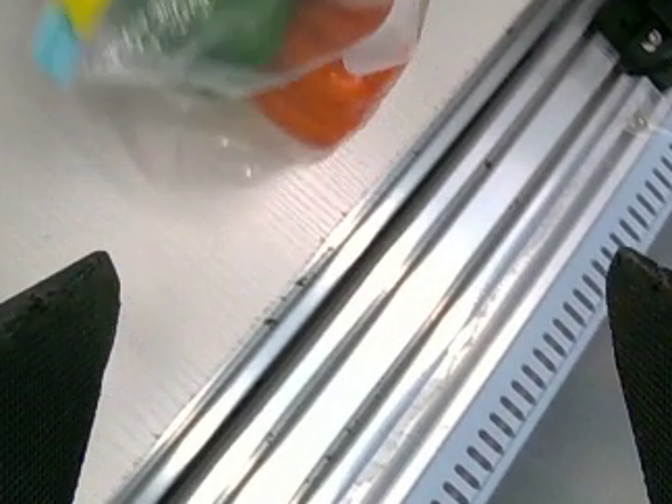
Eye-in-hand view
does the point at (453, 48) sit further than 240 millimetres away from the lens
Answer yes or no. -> Yes
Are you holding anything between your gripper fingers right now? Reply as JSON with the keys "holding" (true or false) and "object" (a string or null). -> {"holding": false, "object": null}
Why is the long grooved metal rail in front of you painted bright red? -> It isn't red; it's silver.
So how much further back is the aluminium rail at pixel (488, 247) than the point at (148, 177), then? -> 60 millimetres
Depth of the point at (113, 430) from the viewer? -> 380 millimetres
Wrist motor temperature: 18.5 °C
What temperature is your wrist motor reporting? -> My wrist motor is reporting 18.5 °C.
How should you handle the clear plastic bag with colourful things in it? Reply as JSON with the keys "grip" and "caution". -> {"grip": "close gently on a gathered fold of the plastic", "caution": "lift slowly so the bag does not tear or slip"}
